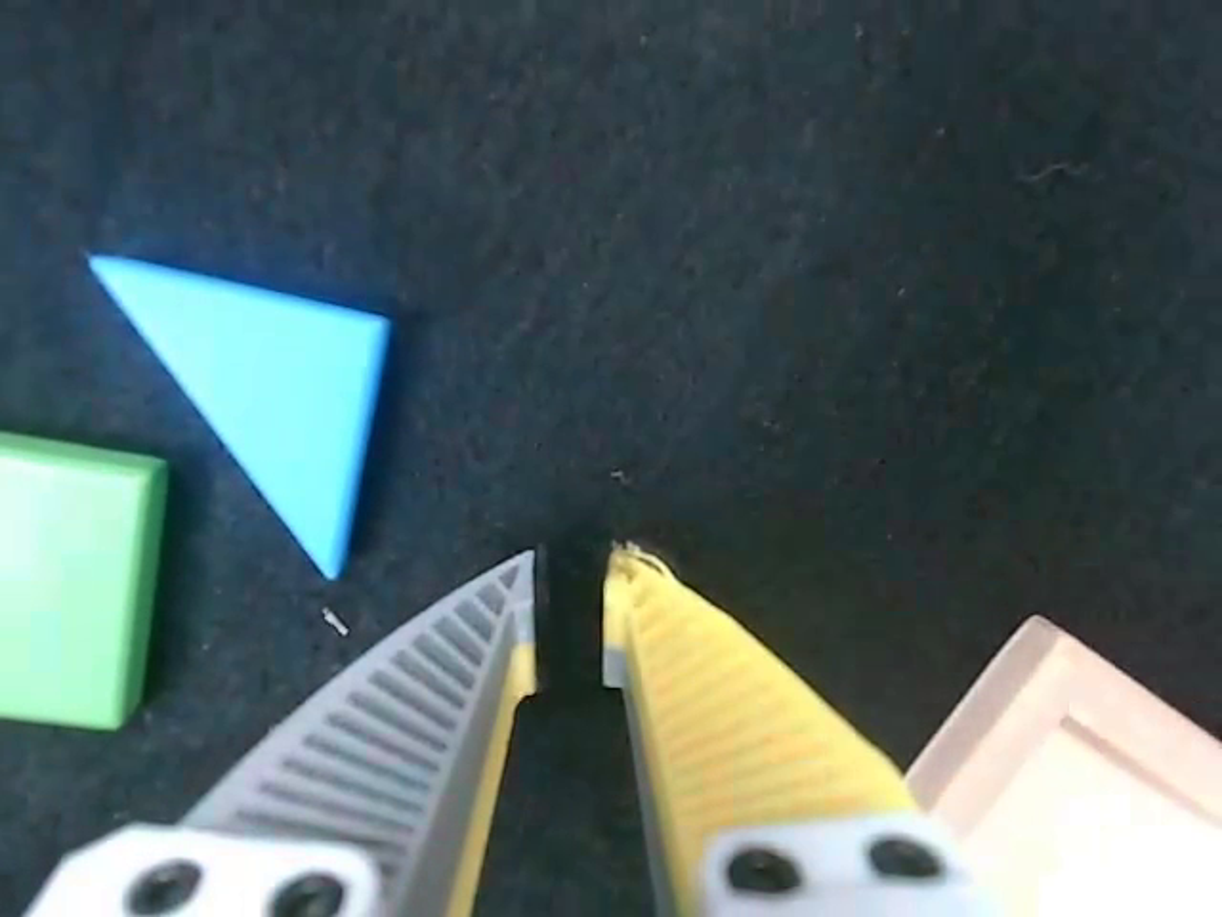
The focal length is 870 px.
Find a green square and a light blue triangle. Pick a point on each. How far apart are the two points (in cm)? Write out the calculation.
Green square: at (67, 575), depth ≈ 10.8 cm
Light blue triangle: at (258, 383), depth ≈ 10.7 cm
Difference in the image plane ≈ 3.4 cm
Depth difference = 10.8 − 10.7 = 0.1 cm
Straight-line distance = √(difference in the image plane² + depth difference²) = √(3.4² + 0.1²) = 3.4 cm
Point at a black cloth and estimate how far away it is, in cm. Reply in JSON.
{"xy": [821, 251], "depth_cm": 12.1}
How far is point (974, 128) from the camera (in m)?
0.12
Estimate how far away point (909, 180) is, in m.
0.12
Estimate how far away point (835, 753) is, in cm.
8.7
